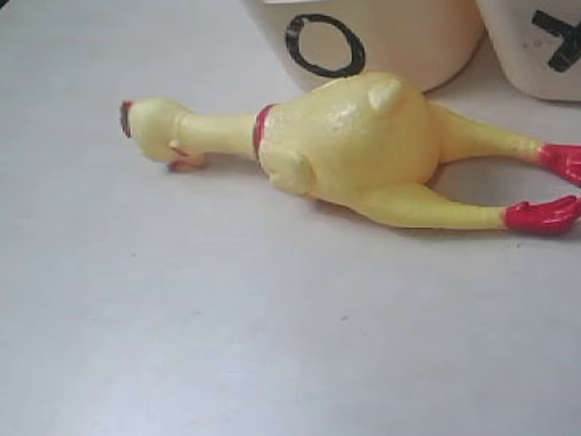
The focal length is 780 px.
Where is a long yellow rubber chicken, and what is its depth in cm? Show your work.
Position in the image: (355, 145)
Opposite edges: (344, 207), (381, 72)
Apparent size = √((381 - 344)² + (207 - 72)²) = 140 px
Real size ≈ 8.4 cm
Depth = focal length · real size / apparent size = 780 · 8.4 / 140 = 46.8 cm
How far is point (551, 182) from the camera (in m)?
0.469
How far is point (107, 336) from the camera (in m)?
0.532
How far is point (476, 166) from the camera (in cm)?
50.1
